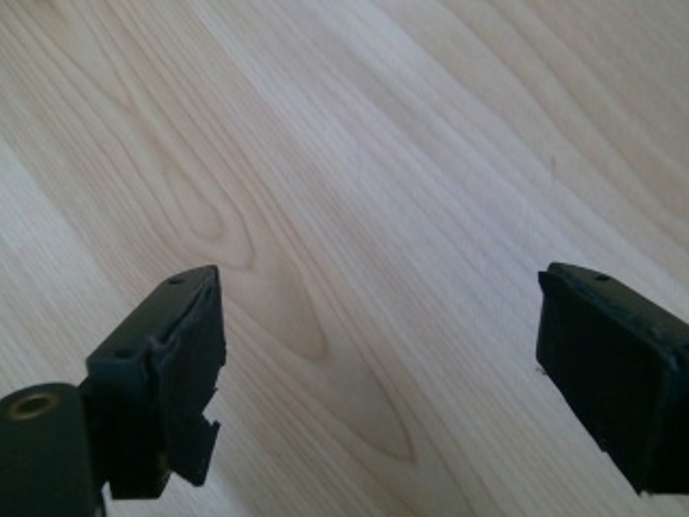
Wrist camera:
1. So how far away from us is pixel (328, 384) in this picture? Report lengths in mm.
142 mm
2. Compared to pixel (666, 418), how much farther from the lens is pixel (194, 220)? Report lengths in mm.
85 mm
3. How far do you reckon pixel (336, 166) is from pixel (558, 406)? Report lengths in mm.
104 mm
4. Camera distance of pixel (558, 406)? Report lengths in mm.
145 mm
